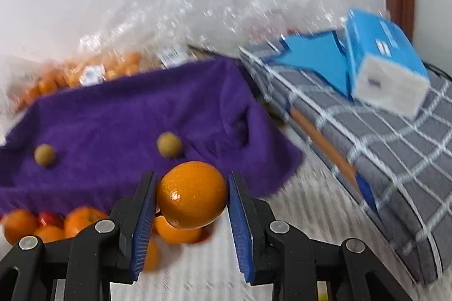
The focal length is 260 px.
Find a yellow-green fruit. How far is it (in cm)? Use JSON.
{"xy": [170, 146], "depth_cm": 24.5}
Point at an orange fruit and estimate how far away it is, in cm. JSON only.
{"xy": [190, 198], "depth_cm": 10.4}
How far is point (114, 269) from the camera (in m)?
0.064
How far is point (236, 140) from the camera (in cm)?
24.0
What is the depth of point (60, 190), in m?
0.200
